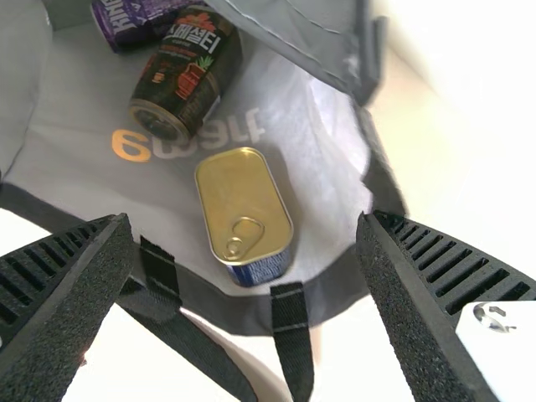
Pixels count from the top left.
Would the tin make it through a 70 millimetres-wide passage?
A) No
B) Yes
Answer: B
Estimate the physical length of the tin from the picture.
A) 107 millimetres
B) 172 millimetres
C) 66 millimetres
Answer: A
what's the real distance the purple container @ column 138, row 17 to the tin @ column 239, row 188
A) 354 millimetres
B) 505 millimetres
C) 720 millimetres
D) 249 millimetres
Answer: D
